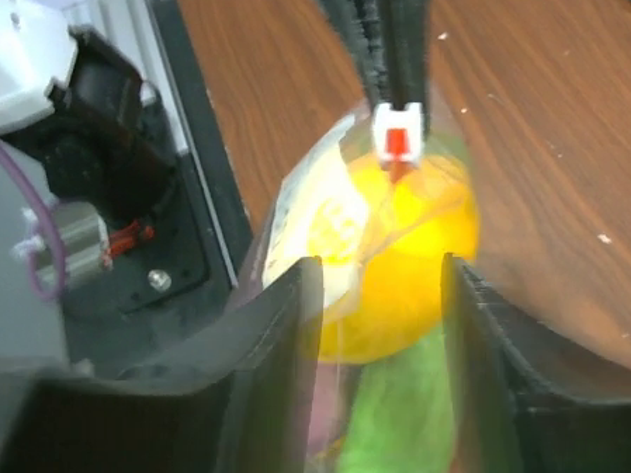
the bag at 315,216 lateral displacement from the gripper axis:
left by 19 mm
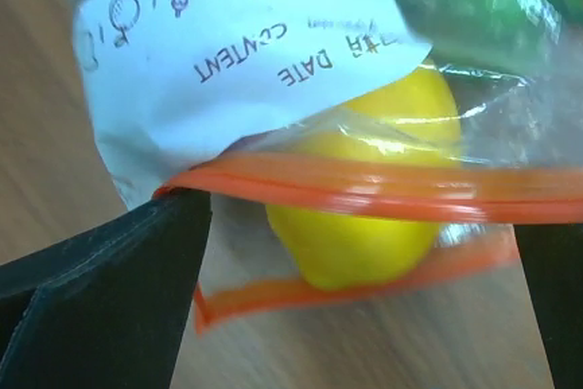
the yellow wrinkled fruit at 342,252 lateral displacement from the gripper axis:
left by 5 mm
